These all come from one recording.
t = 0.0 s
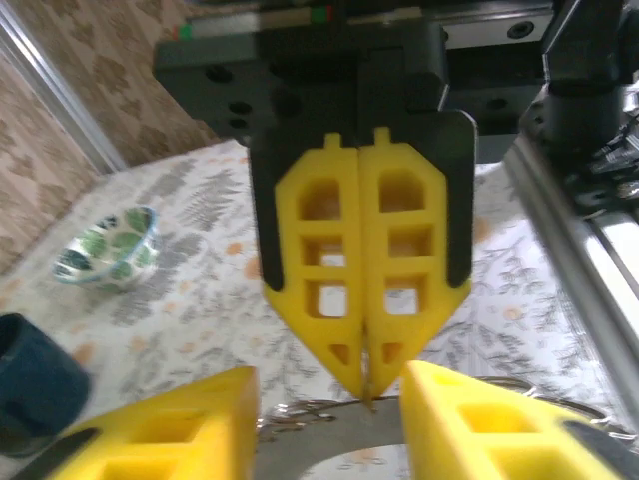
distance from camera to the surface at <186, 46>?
I'd estimate 9.6 cm.

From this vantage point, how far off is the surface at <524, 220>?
Maybe 33.2 cm.

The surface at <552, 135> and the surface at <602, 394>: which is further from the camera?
It's the surface at <552, 135>.

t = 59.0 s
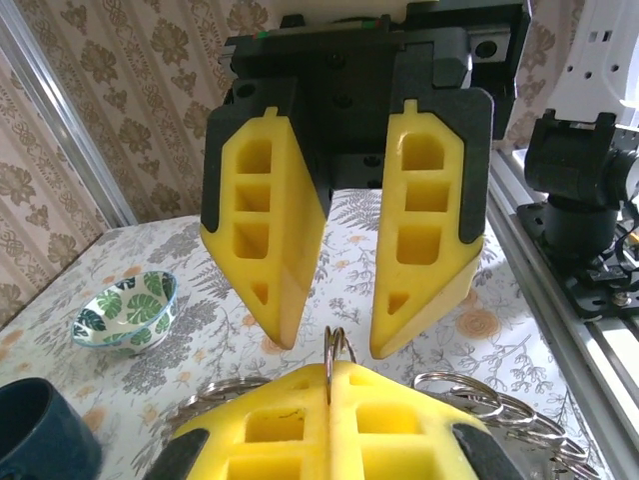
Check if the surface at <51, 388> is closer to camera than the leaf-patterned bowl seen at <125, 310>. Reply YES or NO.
YES.

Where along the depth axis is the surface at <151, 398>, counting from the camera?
Roughly 39.0 cm from the viewpoint.

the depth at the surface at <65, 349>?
About 49.1 cm from the camera.

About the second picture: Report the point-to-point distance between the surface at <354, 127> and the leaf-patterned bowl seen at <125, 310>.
roughly 45.6 cm

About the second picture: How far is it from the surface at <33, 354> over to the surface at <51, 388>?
Roughly 24.7 cm in a straight line.

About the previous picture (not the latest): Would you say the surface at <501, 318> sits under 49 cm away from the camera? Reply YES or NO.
YES.

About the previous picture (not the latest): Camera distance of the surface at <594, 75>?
It's roughly 29.6 cm from the lens.

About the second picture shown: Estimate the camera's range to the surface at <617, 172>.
The camera is 32.2 cm from the surface at <617, 172>.

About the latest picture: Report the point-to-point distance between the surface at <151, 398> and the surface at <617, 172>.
47.8 cm

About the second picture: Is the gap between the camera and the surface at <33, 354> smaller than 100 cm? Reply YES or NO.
YES.

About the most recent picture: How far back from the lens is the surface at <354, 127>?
Close to 13.8 cm.

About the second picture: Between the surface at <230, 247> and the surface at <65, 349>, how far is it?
About 50.7 cm.

